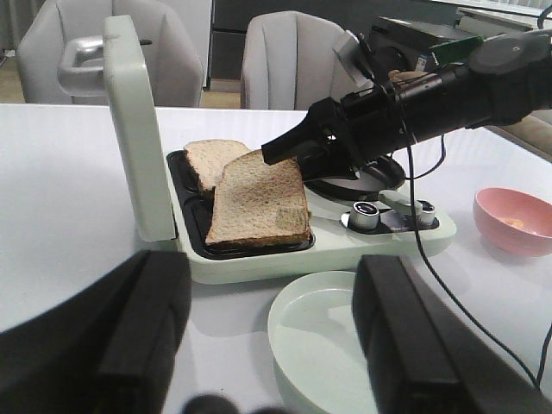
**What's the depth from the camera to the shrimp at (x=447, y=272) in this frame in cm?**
I can't tell, because I don't see any shrimp.

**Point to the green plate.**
(x=319, y=344)

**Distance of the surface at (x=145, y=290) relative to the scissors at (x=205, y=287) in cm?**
I can't see the scissors here.

